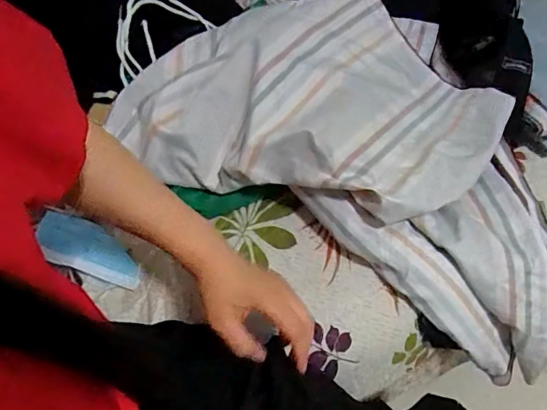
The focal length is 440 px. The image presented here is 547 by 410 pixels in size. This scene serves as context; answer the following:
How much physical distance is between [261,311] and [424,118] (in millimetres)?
354

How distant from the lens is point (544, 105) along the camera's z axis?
0.591 metres

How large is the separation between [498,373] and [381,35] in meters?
0.513

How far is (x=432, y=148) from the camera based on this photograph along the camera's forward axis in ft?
1.835

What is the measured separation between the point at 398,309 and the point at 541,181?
29.1 cm

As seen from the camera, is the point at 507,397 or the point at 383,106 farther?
the point at 507,397

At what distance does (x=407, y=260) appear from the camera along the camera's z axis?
528 mm

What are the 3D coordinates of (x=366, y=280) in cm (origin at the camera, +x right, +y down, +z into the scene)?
(12.2, 9.8, 56.3)

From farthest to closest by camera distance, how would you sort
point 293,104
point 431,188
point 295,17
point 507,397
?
1. point 507,397
2. point 295,17
3. point 293,104
4. point 431,188

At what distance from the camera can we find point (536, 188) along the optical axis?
1.952ft

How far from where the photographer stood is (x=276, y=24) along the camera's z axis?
633mm

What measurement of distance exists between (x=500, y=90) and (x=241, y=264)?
0.452m

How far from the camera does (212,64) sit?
0.609 metres

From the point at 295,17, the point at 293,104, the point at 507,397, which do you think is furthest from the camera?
the point at 507,397

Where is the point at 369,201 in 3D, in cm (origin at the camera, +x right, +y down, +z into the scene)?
(11.4, -0.4, 51.6)

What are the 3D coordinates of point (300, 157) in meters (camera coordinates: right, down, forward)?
(0.035, -0.059, 0.556)

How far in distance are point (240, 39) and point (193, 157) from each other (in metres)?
0.185

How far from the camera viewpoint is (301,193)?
57.9 cm

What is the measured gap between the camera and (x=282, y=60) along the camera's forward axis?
0.599 m

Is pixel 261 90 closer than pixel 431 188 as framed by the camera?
No

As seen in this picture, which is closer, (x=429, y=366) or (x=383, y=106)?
(x=383, y=106)

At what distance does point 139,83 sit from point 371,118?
0.367 meters

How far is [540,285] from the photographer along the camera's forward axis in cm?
50.6
